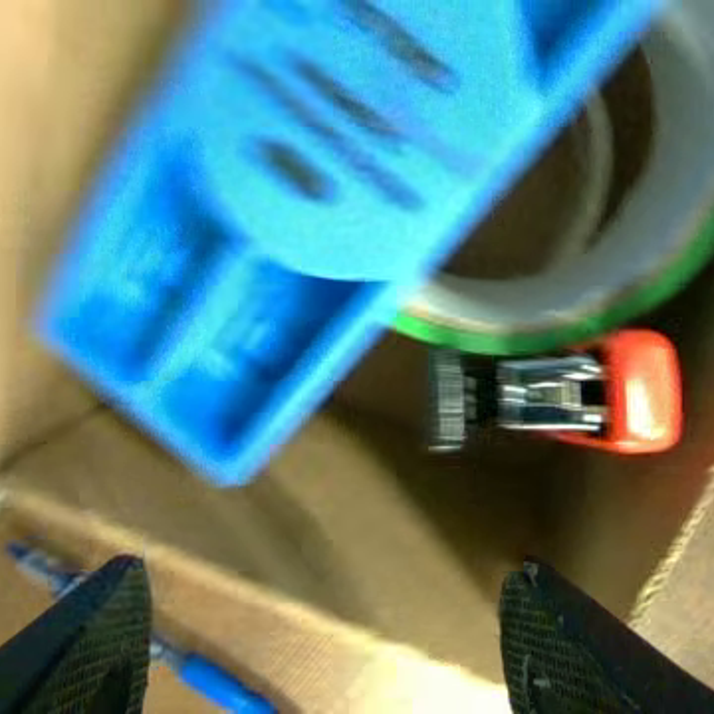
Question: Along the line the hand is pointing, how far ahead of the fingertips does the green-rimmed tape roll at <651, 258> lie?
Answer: Approx. 0.046 m

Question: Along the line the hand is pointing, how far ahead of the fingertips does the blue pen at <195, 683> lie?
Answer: Approx. 0.106 m

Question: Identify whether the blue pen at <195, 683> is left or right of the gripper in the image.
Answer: Left

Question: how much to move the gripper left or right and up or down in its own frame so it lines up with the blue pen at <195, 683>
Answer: 0.057 m to the left, then 0.162 m down

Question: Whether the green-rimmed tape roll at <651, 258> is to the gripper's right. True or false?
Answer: True

